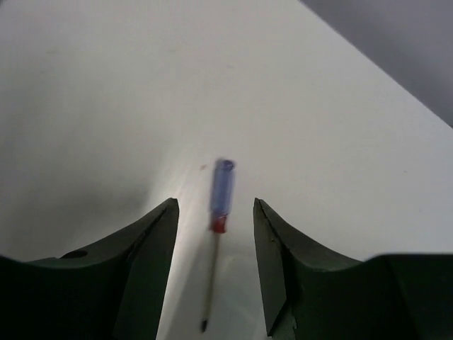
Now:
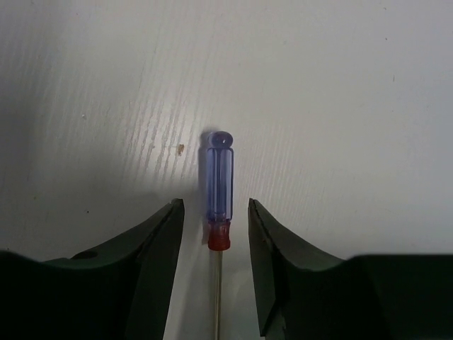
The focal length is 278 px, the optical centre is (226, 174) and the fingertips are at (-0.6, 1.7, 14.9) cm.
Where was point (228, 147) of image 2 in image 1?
[232, 169]
